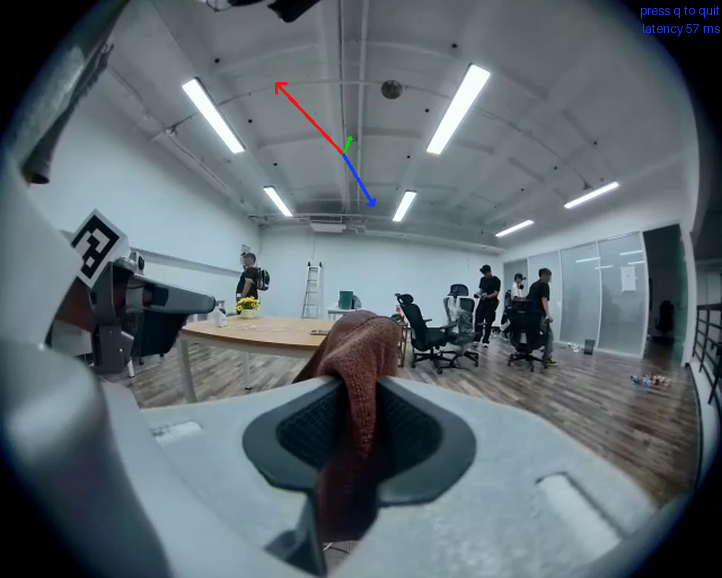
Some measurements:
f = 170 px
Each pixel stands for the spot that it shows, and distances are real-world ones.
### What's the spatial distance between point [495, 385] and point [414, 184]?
4.1m

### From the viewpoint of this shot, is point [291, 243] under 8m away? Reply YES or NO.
YES

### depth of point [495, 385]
1.5m

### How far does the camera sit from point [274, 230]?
4.8m

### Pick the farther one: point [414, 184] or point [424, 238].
point [424, 238]

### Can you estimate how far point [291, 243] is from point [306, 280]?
1.2m

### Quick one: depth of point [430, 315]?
4.7m

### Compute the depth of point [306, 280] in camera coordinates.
4.7m

